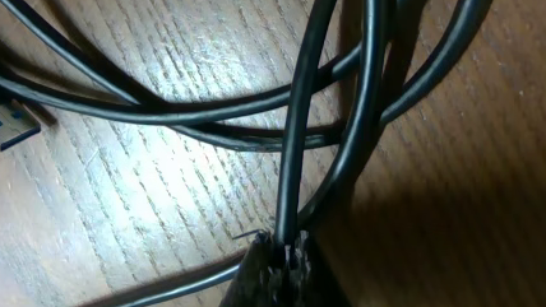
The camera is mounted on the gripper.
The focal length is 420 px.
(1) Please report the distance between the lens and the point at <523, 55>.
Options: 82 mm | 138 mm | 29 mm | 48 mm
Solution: 82 mm
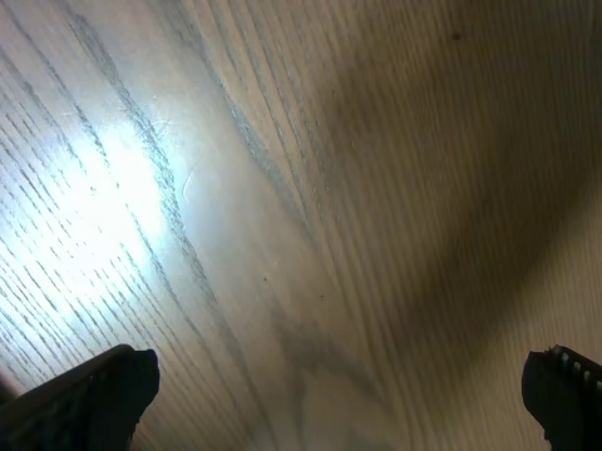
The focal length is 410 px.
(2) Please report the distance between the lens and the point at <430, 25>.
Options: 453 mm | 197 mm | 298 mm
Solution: 197 mm
